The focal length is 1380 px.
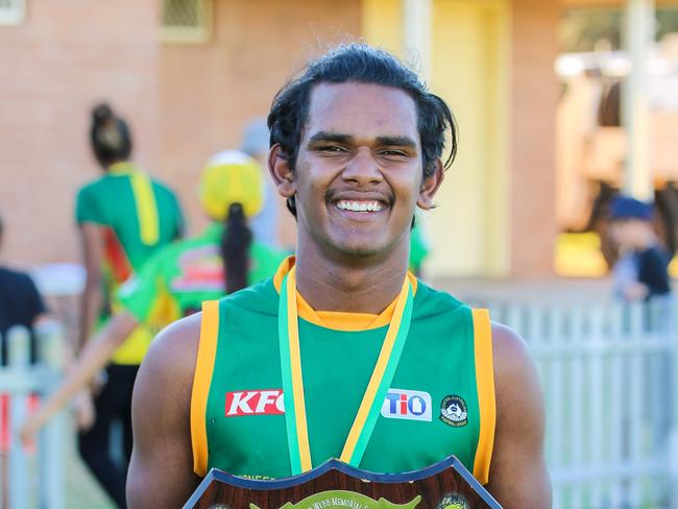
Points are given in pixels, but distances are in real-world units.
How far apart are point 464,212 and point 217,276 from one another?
10.5 meters

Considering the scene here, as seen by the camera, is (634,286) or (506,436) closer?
(506,436)

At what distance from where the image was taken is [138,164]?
442 inches

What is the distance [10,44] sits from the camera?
1105 centimetres

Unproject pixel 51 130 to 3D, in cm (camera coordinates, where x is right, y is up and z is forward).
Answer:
(-233, 100, 1116)

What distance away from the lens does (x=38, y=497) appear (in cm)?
616

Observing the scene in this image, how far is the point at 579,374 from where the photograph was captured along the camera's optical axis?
293 inches

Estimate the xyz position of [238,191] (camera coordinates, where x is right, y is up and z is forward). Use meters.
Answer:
(-0.37, 0.23, 5.07)

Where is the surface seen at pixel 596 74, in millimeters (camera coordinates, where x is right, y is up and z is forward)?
(3766, 2635, 20188)

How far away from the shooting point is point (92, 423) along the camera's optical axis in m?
6.12

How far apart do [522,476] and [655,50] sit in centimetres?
1893

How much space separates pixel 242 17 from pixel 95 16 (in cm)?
280

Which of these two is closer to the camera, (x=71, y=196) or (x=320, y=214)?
(x=320, y=214)

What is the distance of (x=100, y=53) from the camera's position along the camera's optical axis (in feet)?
36.8

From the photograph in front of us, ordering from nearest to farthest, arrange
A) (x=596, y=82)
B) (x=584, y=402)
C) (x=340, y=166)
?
(x=340, y=166) → (x=584, y=402) → (x=596, y=82)

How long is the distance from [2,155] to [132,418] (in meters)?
8.88

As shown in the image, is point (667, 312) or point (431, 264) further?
point (431, 264)

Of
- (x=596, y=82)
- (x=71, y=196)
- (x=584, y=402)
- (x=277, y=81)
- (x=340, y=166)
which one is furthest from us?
(x=596, y=82)

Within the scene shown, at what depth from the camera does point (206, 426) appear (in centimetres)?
248

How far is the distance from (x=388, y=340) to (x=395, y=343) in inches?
0.6

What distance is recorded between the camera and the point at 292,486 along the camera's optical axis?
2.29 metres

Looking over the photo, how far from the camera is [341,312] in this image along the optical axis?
258 cm

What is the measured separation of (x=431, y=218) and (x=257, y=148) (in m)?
7.95
